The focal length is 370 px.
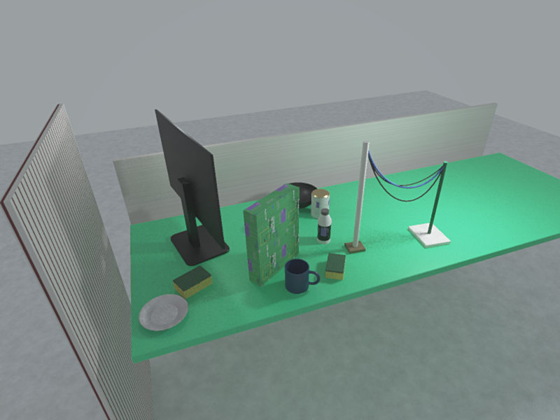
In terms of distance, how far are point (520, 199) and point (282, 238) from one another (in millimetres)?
1153

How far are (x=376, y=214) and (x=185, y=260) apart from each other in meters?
0.806

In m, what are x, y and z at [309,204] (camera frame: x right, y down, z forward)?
(0.128, -0.026, 1.571)

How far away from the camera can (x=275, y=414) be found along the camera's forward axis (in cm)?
172.6

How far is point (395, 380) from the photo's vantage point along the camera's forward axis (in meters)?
1.859

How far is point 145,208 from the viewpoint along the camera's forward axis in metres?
1.644

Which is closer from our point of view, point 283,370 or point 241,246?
point 241,246

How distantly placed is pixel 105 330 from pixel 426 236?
1177 millimetres

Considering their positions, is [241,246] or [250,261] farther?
[241,246]

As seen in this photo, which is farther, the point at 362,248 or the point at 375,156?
the point at 375,156

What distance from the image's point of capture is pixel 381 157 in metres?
1.953

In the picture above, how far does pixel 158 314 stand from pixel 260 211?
442 mm

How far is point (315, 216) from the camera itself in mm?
1536

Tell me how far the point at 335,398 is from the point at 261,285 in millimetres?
950

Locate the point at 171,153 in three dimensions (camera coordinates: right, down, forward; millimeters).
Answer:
(-393, -205, 1331)

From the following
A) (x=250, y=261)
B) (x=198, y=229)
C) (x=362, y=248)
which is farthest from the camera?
(x=198, y=229)

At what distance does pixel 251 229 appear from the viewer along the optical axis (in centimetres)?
110.0

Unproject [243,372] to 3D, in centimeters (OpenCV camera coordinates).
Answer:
(-18.9, 84.9, 192.0)

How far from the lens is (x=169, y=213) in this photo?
169.7 cm

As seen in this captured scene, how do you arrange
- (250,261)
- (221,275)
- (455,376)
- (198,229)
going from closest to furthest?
(250,261), (221,275), (198,229), (455,376)

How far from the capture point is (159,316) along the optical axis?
3.626ft

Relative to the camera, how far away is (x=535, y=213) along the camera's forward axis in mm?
1536

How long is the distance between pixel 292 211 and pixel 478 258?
2.295 ft
